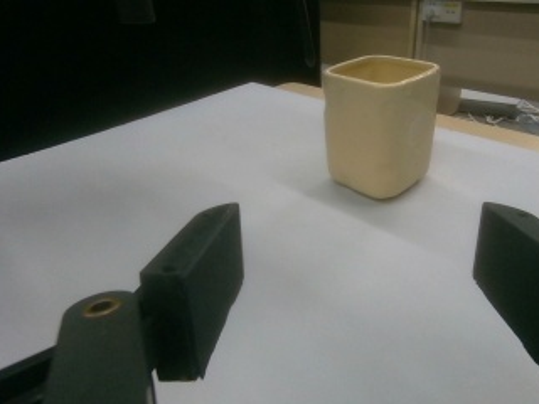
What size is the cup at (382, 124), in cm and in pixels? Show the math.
True size ~ 14.0 cm
Edges: (382, 56), (382, 199)
Size in pixels = 199 - 56 = 143 px
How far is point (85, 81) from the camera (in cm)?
73.3
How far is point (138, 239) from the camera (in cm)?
31.0
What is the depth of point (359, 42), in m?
1.71
